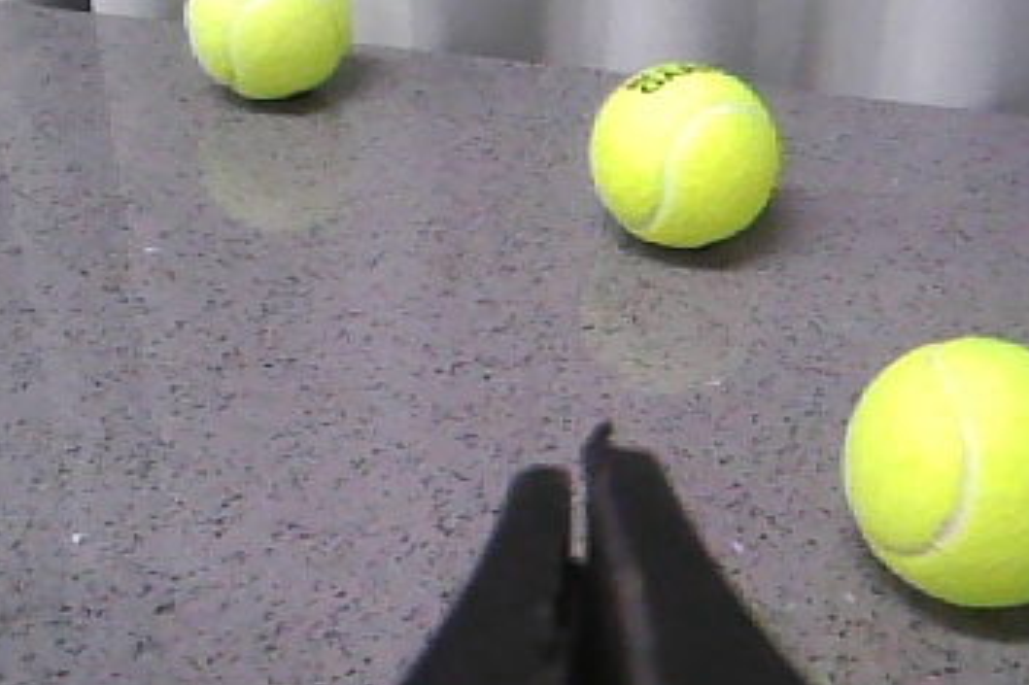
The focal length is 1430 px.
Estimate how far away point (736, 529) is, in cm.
39.4
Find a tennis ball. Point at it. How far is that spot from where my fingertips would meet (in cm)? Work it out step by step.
Where the fingertips would meet: at (598, 567), depth ~ 11.7 cm
Tennis ball: at (983, 467), depth ~ 34.4 cm
Ahead = object depth - fingertip depth = 34.4 - 11.7 = 22.7 cm
Right of the fingertips ~ 9.8 cm
Down from the fingertips ~ 3.8 cm
Distance = sqrt(ahead**2 + right**2 + down**2) = sqrt(22.7**2 + 9.8**2 + 3.8**2) = 25.0 cm
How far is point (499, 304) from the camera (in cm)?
48.7
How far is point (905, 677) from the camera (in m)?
0.351
